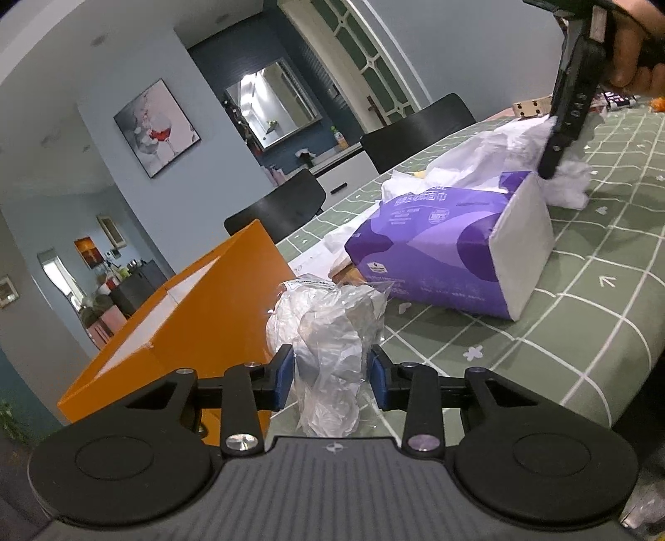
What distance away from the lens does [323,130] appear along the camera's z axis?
2.47m

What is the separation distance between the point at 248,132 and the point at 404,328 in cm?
244.6

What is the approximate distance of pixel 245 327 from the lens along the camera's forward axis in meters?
0.28

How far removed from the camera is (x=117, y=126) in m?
1.55

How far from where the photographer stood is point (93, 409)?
20.0 centimetres

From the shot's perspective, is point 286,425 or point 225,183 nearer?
point 286,425

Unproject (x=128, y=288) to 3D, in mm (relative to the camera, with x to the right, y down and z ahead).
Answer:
(-2069, 114, 2630)

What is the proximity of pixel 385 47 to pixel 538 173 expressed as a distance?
4.736ft

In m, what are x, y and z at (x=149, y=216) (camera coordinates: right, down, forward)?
(-1.257, -0.413, 1.826)

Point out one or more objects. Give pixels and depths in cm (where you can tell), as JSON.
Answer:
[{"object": "crumpled clear plastic bag", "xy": [328, 329]}, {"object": "purple tissue pack", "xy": [449, 246], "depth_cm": 17.9}, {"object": "open orange box", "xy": [183, 308], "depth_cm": 21.0}, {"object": "green checked tablecloth", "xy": [590, 291], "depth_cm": 15.1}]

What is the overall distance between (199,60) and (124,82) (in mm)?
753

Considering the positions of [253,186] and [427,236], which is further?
[253,186]

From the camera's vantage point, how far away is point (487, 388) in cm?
8.0

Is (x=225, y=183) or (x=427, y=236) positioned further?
(x=225, y=183)

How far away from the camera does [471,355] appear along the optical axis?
0.18 m

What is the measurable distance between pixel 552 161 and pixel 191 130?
2.09 metres

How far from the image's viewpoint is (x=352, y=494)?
0.144ft

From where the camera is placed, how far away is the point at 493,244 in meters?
0.16
